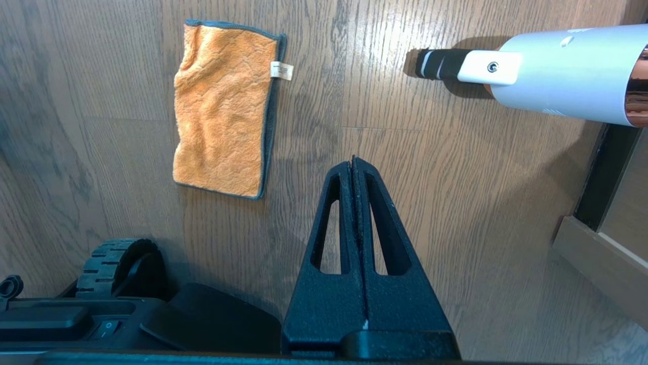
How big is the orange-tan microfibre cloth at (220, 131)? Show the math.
Actual size ≈ 23.6 cm
Edge pixels: (213, 190), (234, 24)
Size in the image = √((234 - 213)² + (190 - 24)²) = 167 px
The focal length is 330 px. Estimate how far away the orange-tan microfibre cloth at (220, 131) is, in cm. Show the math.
Depth = focal length · actual size / size in the image = 330 · 23.6 / 167 = 46.6 cm
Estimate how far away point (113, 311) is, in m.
0.386
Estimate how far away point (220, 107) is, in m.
0.456
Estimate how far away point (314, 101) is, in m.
0.459
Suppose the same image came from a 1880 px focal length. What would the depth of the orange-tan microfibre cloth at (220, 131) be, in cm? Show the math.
Depth = focal length · actual size / size in the image = 1880 · 23.6 / 167 = 265.7 cm
